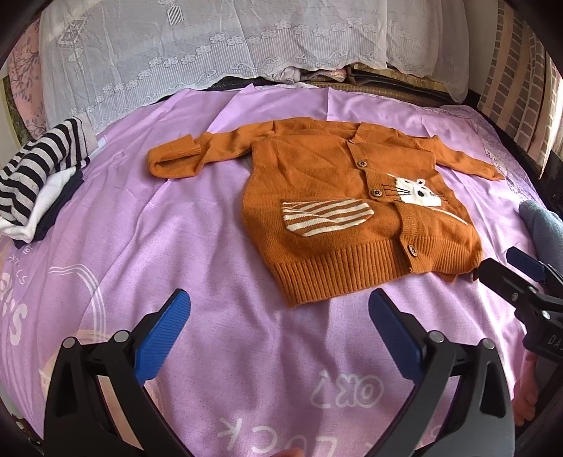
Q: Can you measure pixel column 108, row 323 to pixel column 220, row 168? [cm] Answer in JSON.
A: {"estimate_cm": 24.7}
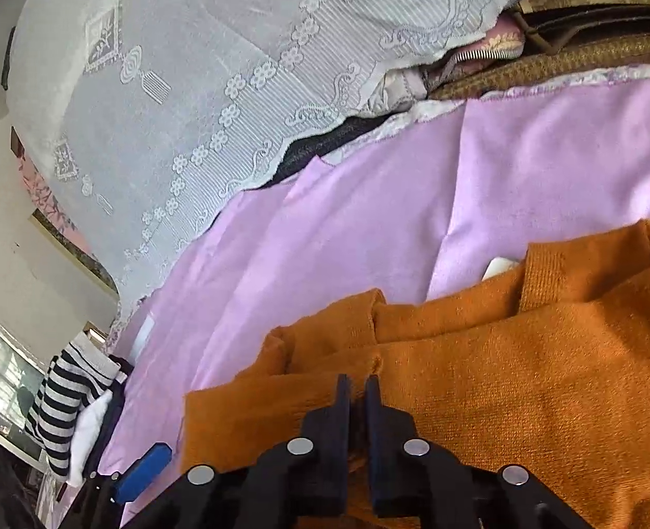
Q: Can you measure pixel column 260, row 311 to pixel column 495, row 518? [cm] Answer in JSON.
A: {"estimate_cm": 29.9}
